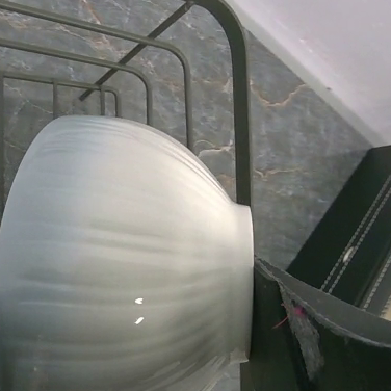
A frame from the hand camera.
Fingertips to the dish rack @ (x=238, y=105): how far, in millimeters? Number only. 90
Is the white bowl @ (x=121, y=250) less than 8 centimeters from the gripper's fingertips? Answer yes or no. yes
